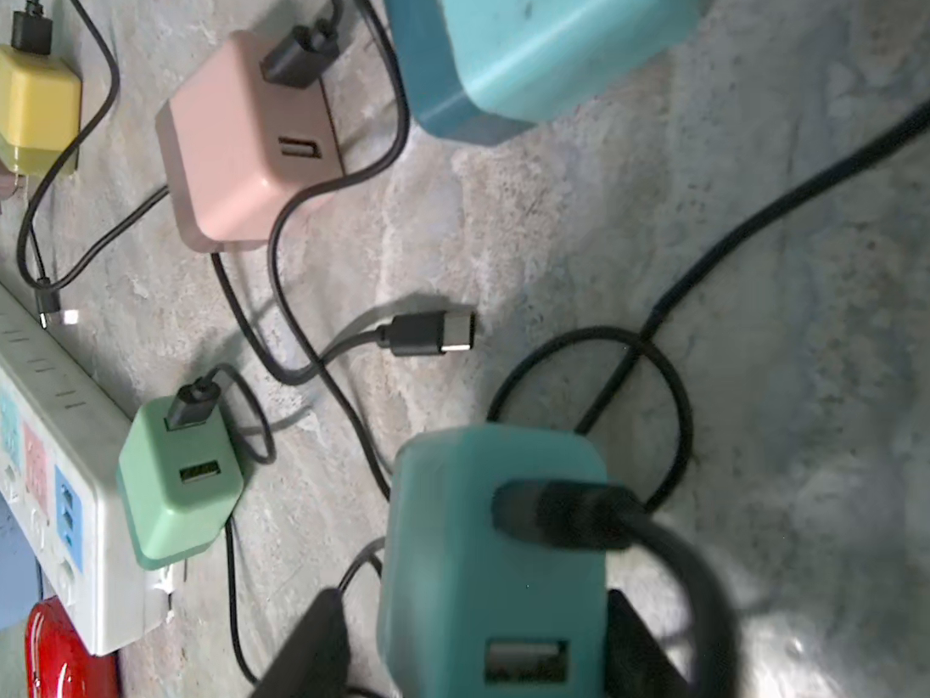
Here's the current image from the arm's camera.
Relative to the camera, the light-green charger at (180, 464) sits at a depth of 7.3 in.
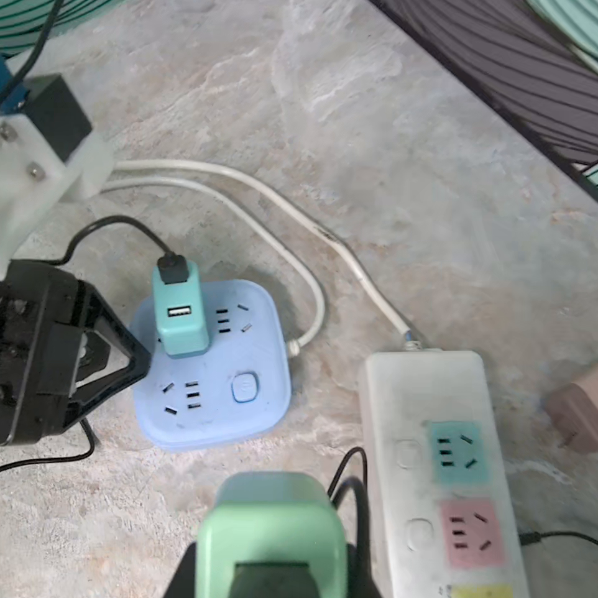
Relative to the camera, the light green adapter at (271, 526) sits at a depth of 2.8 in.
